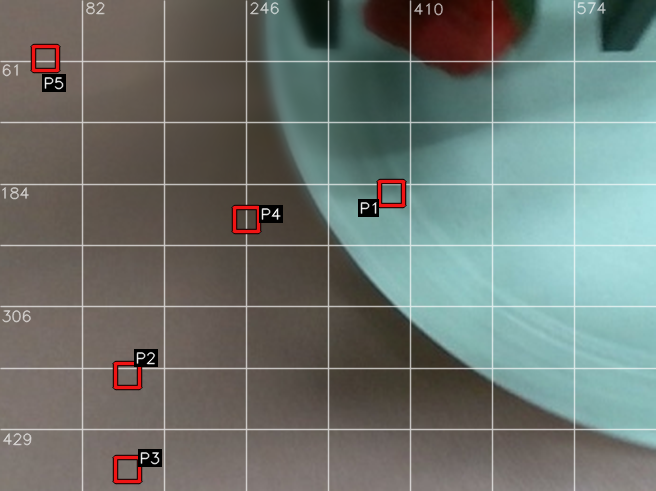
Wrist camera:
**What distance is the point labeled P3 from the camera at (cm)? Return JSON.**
{"result_cm": 16.3}

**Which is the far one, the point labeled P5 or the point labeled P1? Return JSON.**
{"result": "point labeled P5"}

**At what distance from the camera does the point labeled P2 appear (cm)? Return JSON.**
{"result_cm": 16.9}

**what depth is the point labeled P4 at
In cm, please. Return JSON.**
{"result_cm": 17.6}

